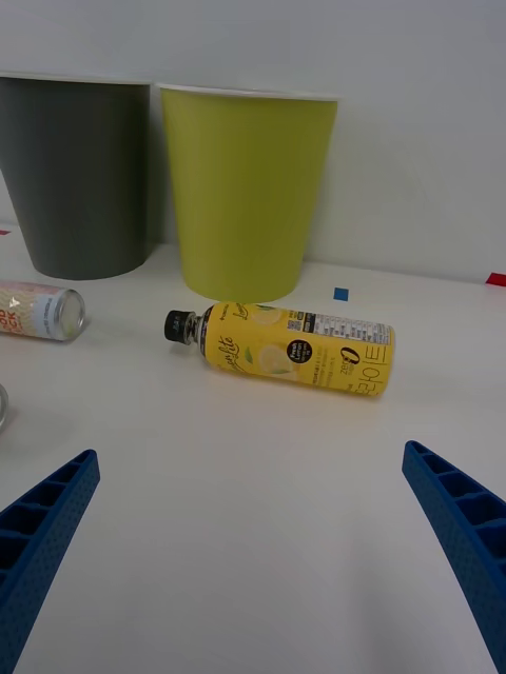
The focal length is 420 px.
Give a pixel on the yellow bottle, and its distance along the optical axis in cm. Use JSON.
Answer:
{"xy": [283, 347], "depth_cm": 35.2}

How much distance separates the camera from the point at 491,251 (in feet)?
1.94

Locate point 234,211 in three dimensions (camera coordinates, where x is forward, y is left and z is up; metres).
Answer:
(0.444, 0.018, 0.136)

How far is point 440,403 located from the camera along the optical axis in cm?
37.6

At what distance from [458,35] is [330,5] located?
15.3 centimetres

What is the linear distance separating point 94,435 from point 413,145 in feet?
1.71

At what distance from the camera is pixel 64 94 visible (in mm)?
406

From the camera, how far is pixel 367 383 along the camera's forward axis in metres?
0.35

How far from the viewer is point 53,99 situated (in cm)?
40.7

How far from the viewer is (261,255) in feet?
1.57

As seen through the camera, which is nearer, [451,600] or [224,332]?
[451,600]

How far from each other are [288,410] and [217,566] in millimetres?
146

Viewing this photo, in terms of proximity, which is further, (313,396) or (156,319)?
(156,319)

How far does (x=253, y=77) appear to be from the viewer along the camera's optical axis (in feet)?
1.76

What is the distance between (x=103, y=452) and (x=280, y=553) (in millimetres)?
146

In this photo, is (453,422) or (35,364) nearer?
(453,422)

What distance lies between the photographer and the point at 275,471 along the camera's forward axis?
0.30 m

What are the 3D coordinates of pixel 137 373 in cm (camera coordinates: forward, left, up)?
(38.4, 10.6, -3.3)
